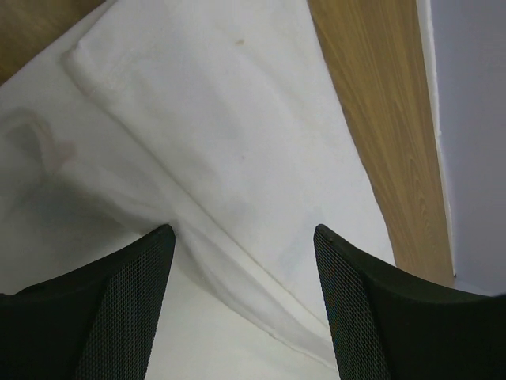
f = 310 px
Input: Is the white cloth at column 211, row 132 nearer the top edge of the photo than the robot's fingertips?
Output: Yes
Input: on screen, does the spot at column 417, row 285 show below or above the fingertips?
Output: Below
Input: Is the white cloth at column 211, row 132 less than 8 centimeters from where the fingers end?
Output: Yes
